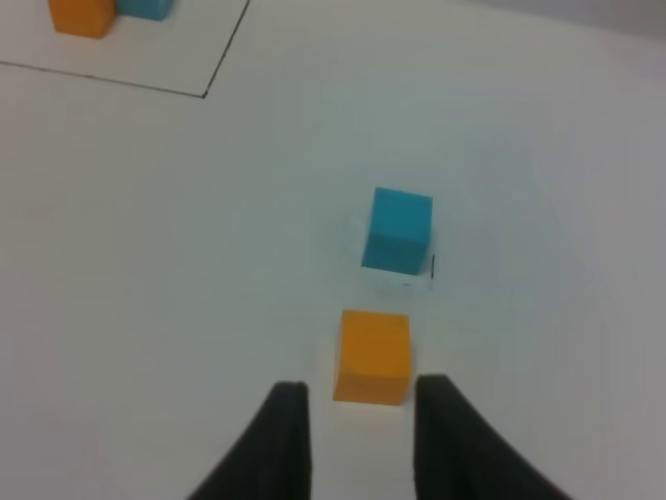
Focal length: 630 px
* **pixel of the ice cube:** Ice cube not visible
* **orange cube in view:** Y
